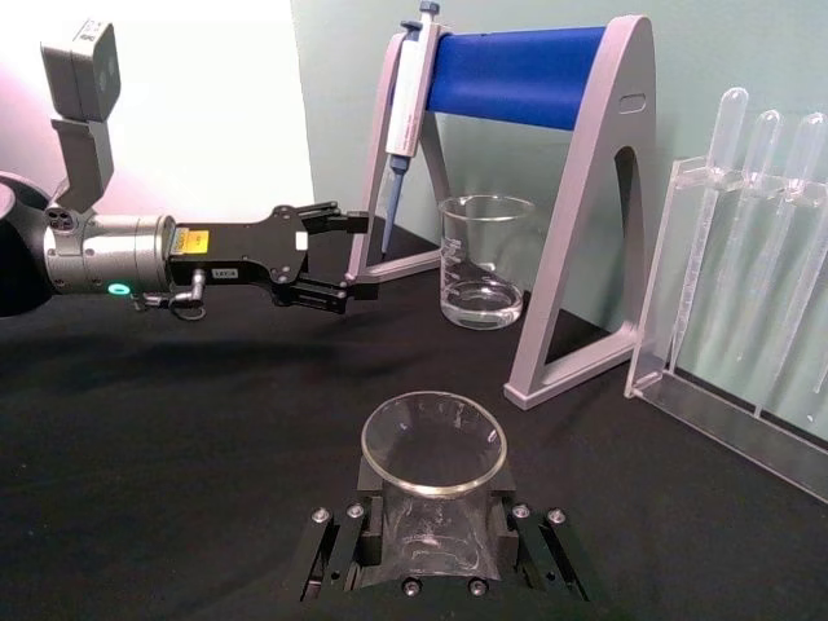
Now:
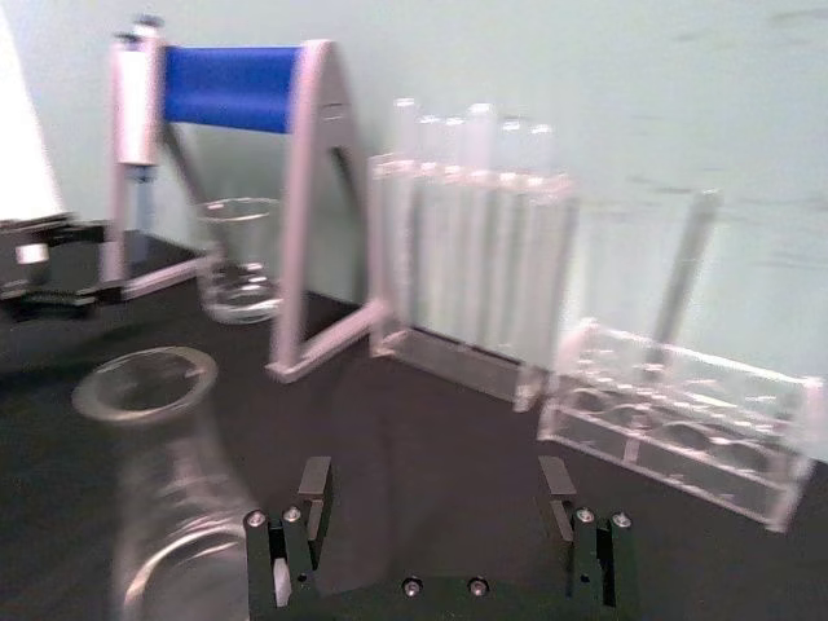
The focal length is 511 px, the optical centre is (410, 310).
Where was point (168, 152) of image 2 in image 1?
[425, 143]
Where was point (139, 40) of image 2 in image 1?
[418, 29]
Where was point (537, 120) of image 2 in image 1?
out of view
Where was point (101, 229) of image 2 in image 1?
[365, 221]
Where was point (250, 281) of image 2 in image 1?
[486, 284]
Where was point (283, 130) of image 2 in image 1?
[571, 124]
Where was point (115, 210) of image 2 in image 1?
[369, 200]
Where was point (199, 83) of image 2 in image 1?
[474, 71]
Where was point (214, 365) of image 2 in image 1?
[444, 371]
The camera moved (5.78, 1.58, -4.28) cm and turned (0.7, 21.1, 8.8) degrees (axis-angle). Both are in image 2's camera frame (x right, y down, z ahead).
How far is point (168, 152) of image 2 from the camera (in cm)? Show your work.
Match in image 1: (425, 143)
Lens distortion: small
With the camera's turn undone = (425, 143) rotated by (-0.7, -21.1, -8.8) degrees = (203, 153)
Disparity in x = 203 - 168 = 35 px
Pixels from centre = 203 - 410 = -207 px
Depth = (focal length · move right - pixels from centre · move ahead) / disparity = (511 · 5.78 - (-207) · (-4.28)) / 35 = (2953.58 - 885.96) / 35 = 2067.62 / 35 = 59.1 cm
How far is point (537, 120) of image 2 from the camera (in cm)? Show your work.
Match in image 1: out of view, so can't triangulate
Depth by eye ≈ 39.9 cm
